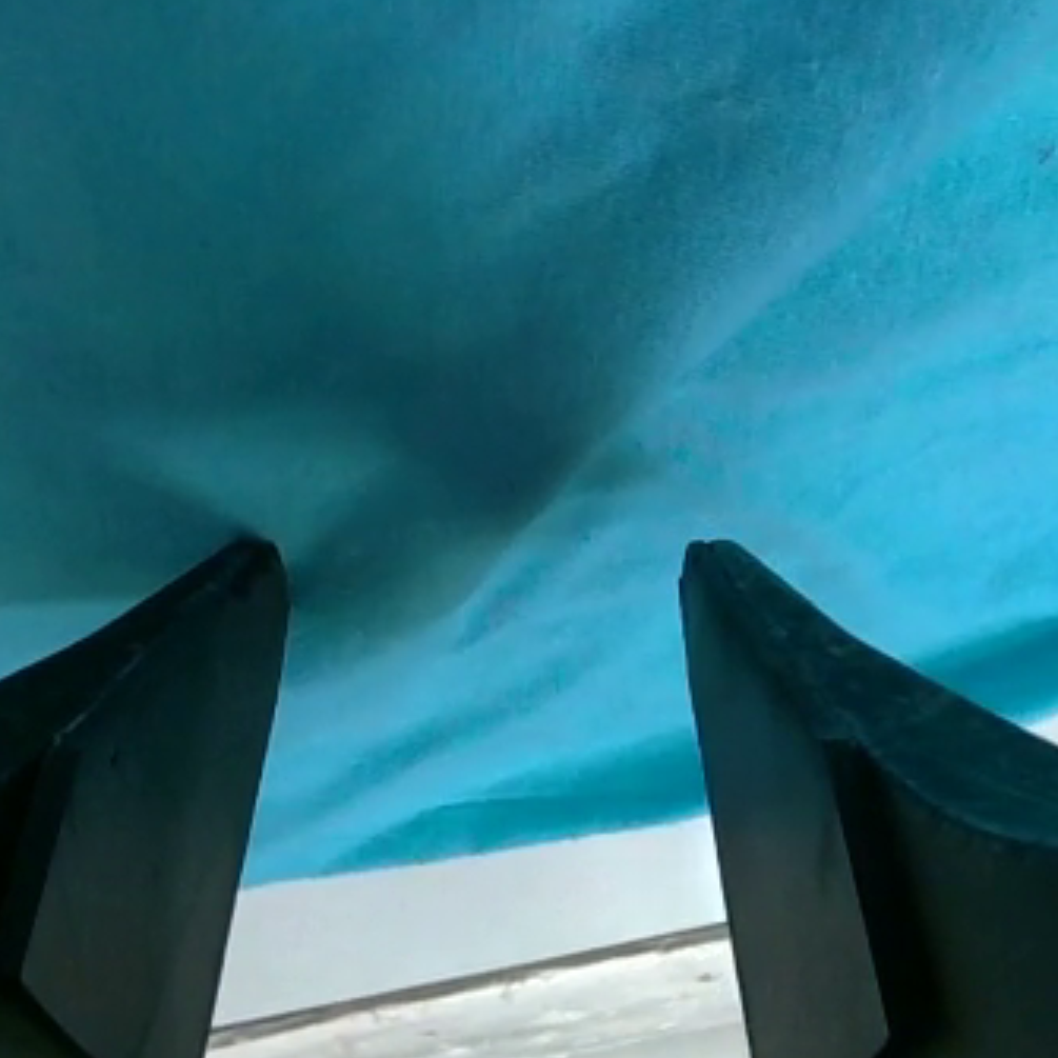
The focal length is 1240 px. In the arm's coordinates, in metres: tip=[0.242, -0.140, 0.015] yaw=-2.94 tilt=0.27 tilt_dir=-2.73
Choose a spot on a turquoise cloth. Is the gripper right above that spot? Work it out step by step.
Turquoise cloth: at (497, 121)
Where the gripper would land: (464, 520)
Offset right in the picture ≈ 0.006 m
Offset up in the picture ≈ 0.057 m
Picture right, in the arm's axes = (cos(yaw), sin(yaw)) = (cos(-2.94), sin(-2.94)) = (-0.980, -0.200)
Picture up, in the arm's axes = (-sin(yaw), cos(yaw)) = (0.200, -0.980)
Move = offset right × picture right + offset up × picture up = 0.006 × (-0.980, -0.200) + 0.057 × (0.200, -0.980) = (0.006, -0.057) m
Goal = tip + move = (0.242, -0.140) + (0.006, -0.057) = (0.248, -0.197) m
Length of the move = √(0.006² + (-0.057)²) = 0.057 m
Lined up (within 0.02 m)? 0.057 ≥ 0.02, so no
